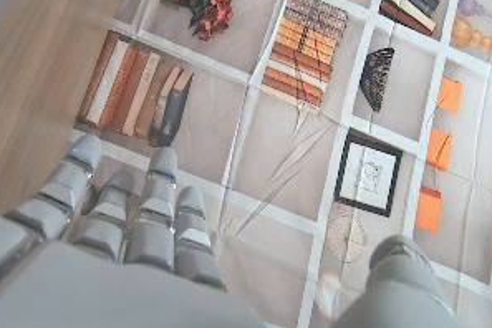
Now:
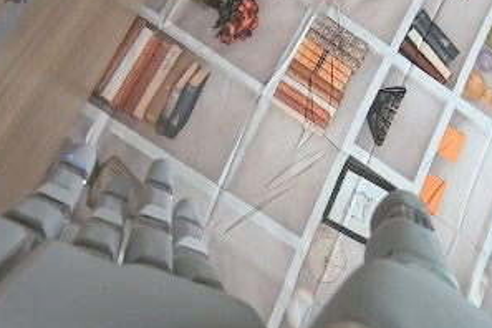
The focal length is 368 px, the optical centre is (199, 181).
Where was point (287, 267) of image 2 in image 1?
[307, 255]
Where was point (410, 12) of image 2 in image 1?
out of view
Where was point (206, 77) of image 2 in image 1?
[190, 78]
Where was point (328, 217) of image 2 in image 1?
[340, 195]
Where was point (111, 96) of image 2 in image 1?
[97, 118]
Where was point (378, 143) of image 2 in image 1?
[376, 109]
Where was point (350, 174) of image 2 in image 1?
[353, 147]
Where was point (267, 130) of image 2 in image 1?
[262, 119]
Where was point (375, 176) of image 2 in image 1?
[379, 143]
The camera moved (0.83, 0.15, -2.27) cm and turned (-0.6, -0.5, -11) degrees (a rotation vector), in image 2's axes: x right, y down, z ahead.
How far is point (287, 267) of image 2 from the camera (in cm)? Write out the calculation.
Same point in image 1: (307, 255)
Lens distortion: small, but non-square pixels can throw off triangulation
Depth ~ 56.6 cm
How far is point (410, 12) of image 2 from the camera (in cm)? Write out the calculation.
Same point in image 1: out of view, so can't triangulate
Depth ~ 67.3 cm
